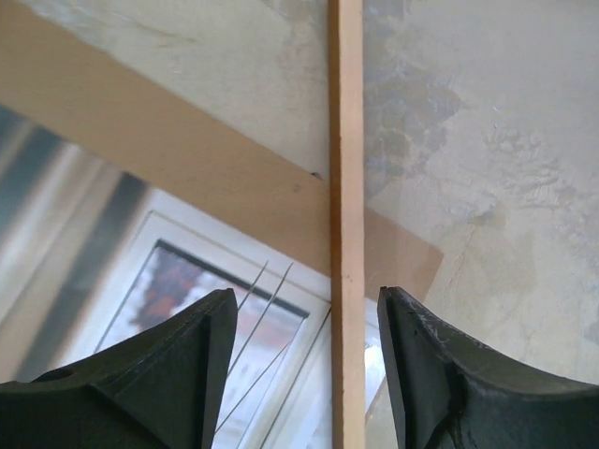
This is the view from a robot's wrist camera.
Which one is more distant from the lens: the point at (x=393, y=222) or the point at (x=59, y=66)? the point at (x=393, y=222)
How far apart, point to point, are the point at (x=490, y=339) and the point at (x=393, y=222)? approximately 4.8 inches
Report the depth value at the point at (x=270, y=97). approximately 9.8 inches
